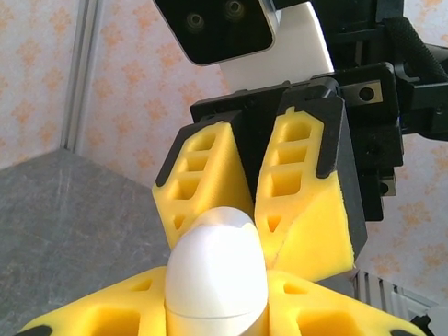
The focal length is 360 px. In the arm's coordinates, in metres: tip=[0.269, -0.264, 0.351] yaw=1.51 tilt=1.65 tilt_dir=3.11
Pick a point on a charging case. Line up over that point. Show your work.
Charging case: pixel (217, 293)
Where the gripper would land: (219, 288)
Gap right in the image ≈ -0.005 m
Gap up in the image ≈ -0.020 m
Image right, in the arm's axes = (cos(yaw), sin(yaw)) = (cos(1.51), sin(1.51)) = (0.061, 0.998)
Image up, in the arm's axes = (-sin(yaw), cos(yaw)) = (-0.998, 0.061)
Move = gap right · image right + gap up · image up = -0.005 · (0.061, 0.998) + (-0.020) · (-0.998, 0.061) = (0.020, -0.006) m
Goal = tip + move = (0.269, -0.264) + (0.020, -0.006) = (0.289, -0.270) m
Length of the move = √(0.020² + (-0.006)²) = 0.021 m
Lined up before the move (within 0.02 m)? 0.021 ≥ 0.02, so no
